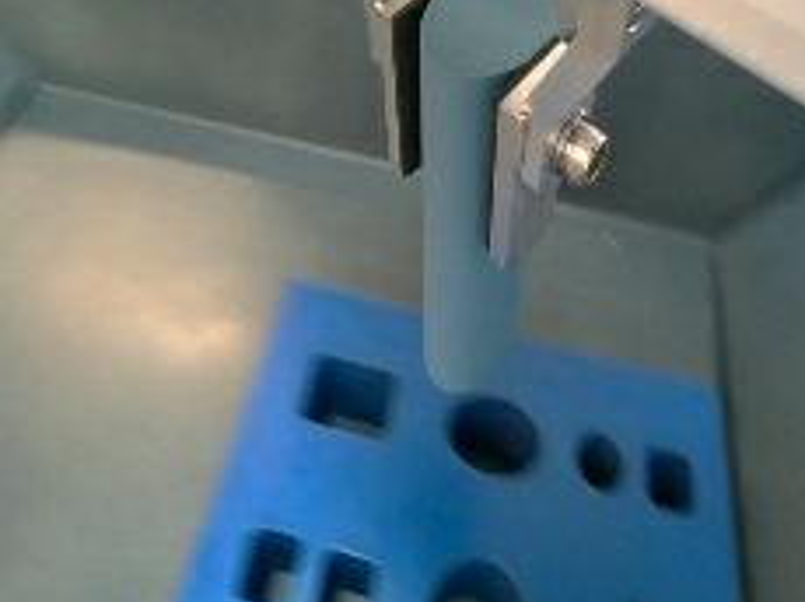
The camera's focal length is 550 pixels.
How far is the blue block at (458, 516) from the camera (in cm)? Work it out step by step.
Physical size ≈ 23.2 cm
Edge pixels: (211, 516), (729, 516)
Size in the image = 729 - 211 = 518 px
Depth = focal length · physical size / size in the image = 550 · 23.2 / 518 = 24.6 cm
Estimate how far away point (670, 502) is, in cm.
27.3
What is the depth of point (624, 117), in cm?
35.9
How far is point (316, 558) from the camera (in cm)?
23.1
